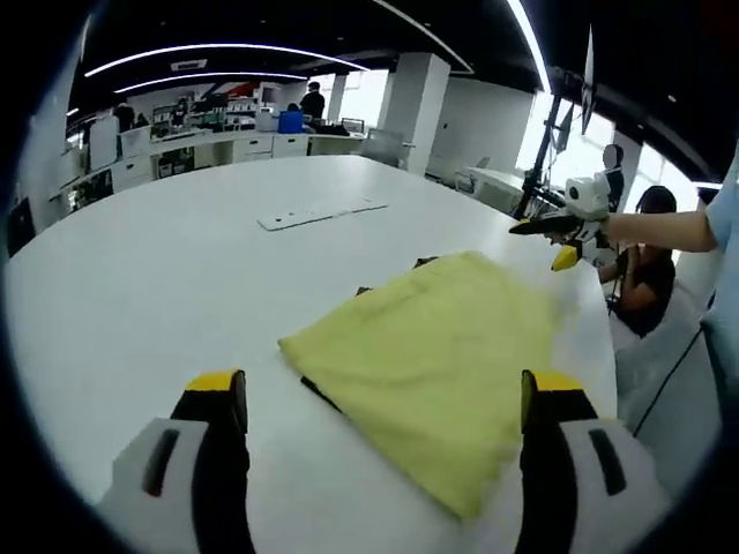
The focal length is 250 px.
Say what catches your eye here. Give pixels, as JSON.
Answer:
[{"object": "white bench", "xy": [150, 290]}]

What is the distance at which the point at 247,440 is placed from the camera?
4.75 inches

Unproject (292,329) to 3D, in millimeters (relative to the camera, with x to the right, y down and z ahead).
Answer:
(-84, 56, 217)

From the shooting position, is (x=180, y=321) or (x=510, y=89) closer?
(x=180, y=321)

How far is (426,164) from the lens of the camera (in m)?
4.40

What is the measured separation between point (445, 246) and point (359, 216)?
17.6 centimetres

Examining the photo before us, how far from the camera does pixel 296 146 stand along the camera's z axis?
207.9 centimetres

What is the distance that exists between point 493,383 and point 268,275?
275 mm

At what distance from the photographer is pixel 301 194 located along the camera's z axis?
1.713 feet

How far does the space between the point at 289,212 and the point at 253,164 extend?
1.648 ft

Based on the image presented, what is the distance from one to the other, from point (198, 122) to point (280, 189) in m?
5.35

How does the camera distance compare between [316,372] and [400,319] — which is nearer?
[316,372]

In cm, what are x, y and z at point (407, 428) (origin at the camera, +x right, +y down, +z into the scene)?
(2.0, 11.8, 15.3)

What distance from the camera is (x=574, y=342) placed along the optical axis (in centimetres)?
26.7

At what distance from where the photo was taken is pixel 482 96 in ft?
12.15

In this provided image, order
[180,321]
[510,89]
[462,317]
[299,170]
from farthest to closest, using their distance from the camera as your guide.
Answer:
[510,89]
[299,170]
[462,317]
[180,321]

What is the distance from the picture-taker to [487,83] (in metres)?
3.51

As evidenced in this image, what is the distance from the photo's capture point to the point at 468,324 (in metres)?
0.26
